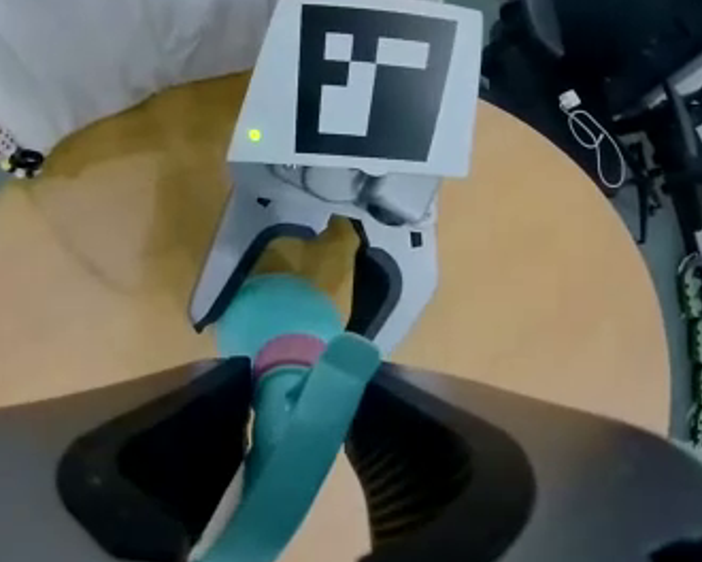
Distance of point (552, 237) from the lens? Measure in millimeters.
~337 millimeters
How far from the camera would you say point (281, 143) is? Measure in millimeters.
~103 millimeters
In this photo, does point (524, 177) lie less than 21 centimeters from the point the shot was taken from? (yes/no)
no
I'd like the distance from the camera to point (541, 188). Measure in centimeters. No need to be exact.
~33 centimeters
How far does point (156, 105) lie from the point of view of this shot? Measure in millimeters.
~214 millimeters
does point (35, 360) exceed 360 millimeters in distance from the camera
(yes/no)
no
